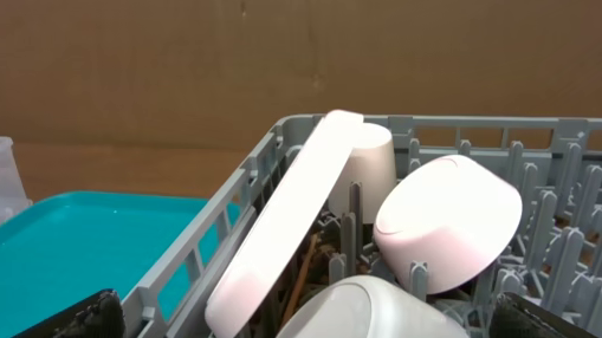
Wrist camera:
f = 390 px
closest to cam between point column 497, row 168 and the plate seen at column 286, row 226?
plate seen at column 286, row 226
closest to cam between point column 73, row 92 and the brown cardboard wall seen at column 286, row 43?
brown cardboard wall seen at column 286, row 43
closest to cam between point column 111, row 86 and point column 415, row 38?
point column 415, row 38
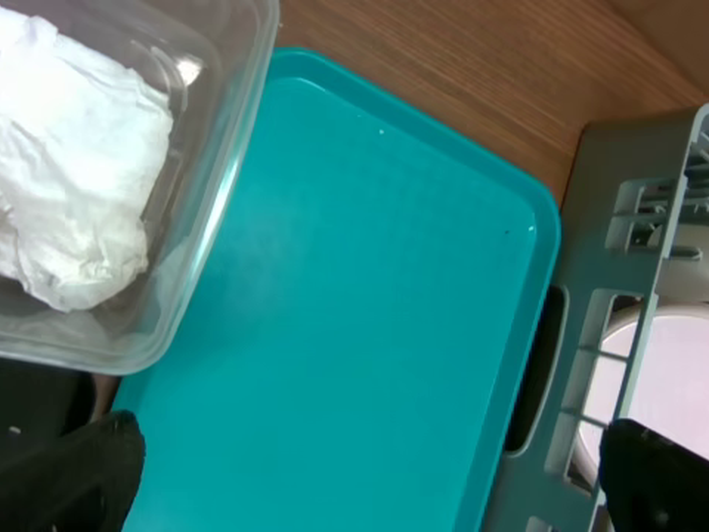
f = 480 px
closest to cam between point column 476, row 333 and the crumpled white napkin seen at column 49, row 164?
crumpled white napkin seen at column 49, row 164
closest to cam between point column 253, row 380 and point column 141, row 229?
point column 141, row 229
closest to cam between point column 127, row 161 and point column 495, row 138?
point column 127, row 161
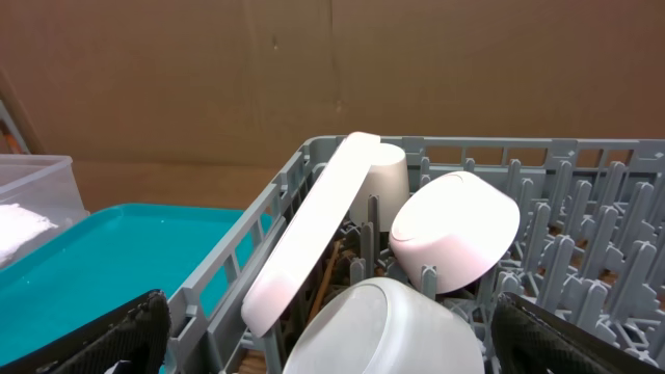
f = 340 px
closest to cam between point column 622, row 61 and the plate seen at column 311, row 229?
plate seen at column 311, row 229
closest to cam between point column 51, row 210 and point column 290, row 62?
point column 51, row 210
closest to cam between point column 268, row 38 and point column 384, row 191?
point column 384, row 191
